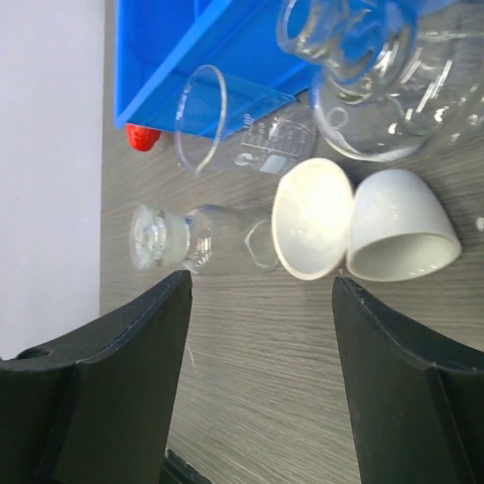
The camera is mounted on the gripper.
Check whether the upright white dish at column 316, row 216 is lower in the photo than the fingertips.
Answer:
no
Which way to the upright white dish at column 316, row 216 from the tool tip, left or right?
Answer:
right
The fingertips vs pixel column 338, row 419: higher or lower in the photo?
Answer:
higher
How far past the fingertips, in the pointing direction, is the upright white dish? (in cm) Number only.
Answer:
6.9
